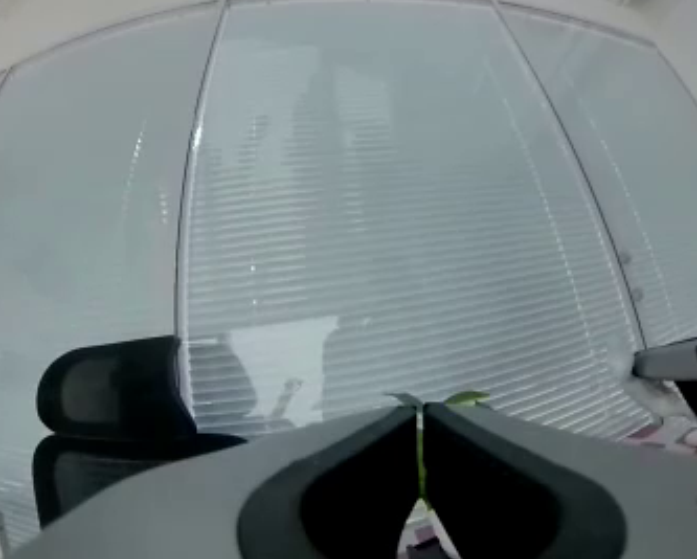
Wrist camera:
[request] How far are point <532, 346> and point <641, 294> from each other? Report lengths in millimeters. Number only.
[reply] 416
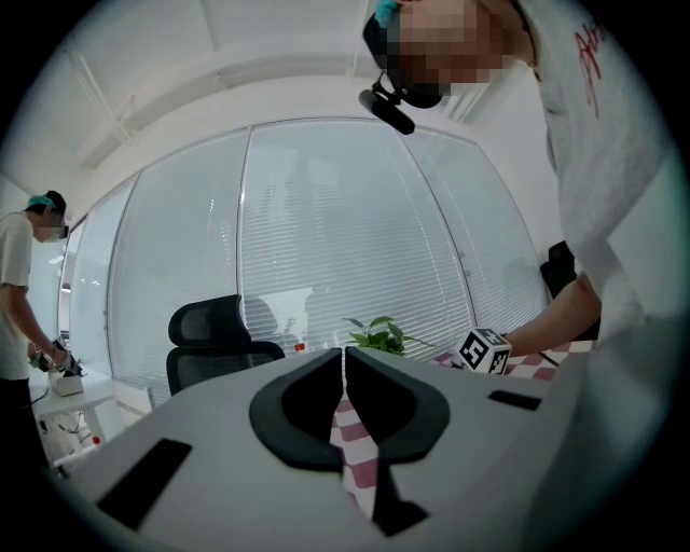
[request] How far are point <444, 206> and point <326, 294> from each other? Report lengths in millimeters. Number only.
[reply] 899
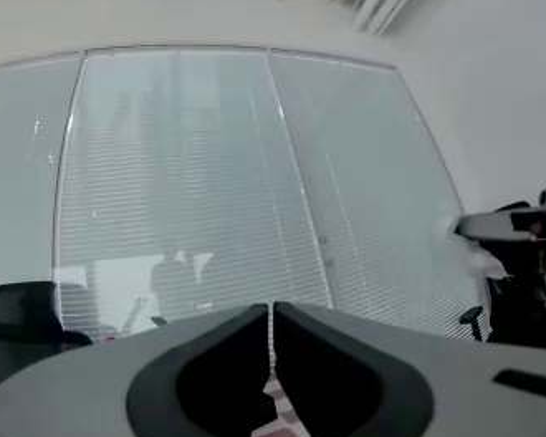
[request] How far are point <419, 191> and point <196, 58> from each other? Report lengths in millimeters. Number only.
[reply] 1555
